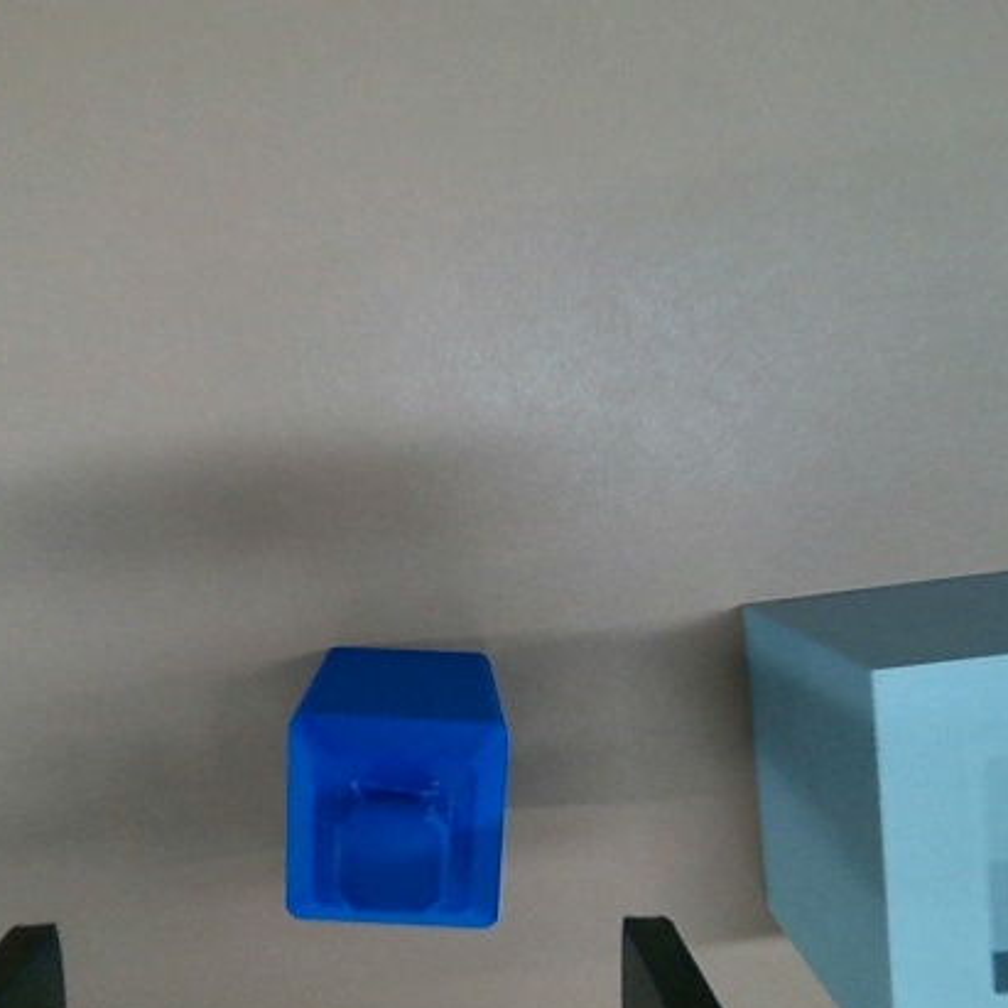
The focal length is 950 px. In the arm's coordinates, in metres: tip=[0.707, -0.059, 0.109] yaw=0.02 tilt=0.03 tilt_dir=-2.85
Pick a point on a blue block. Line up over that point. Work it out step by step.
Blue block: at (396, 795)
Going straight down, the gripper lands at: (369, 832)
Gap right in the picture ≈ 0.005 m
Gap up in the picture ≈ 0.007 m
Picture right, in the arm's axes = (cos(yaw), sin(yaw)) = (cos(0.02), sin(0.02)) = (1.000, 0.020)
Picture up, in the arm's axes = (-sin(yaw), cos(yaw)) = (-0.020, 1.000)
Move = gap right × picture right + gap up × picture up = 0.005 × (1.000, 0.020) + 0.007 × (-0.020, 1.000) = (0.005, 0.007) m
New position = tip + move = (0.707, -0.059) + (0.005, 0.007) = (0.712, -0.052) m
Length of the move = √(0.005² + 0.007²) = 0.009 m
Lined up before moving (within 0.02 m)? 0.009 < 0.02, so yes
